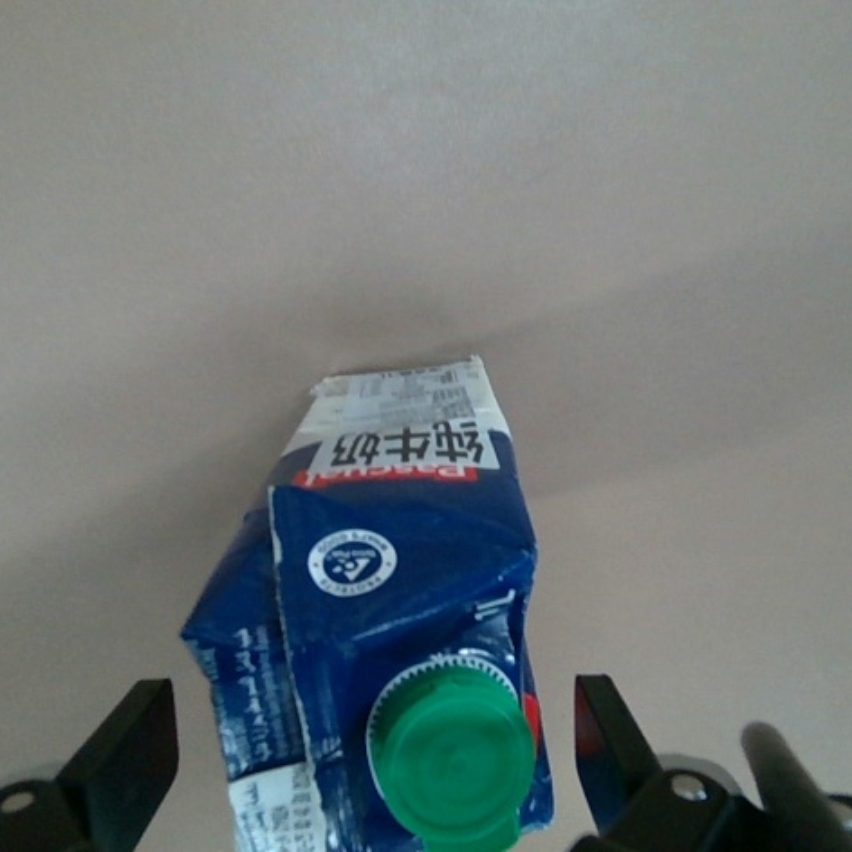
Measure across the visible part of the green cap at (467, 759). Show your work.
Physical size: about 3.0 cm
Opposite edges: (379, 789), (532, 738)
Size in the image = sqrt((532 - 379)^2 + (789 - 738)^2) = 161 px
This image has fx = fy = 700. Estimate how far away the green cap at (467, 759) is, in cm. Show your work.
Depth = focal length * physical size / size in the image = 700 * 3.0 / 161 = 13.0 cm
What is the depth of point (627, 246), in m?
0.302
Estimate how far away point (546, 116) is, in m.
0.285
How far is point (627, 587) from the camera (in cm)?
35.6
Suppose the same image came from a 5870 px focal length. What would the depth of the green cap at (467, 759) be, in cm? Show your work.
Depth = focal length * physical size / size in the image = 5870 * 3.0 / 161 = 109.4 cm
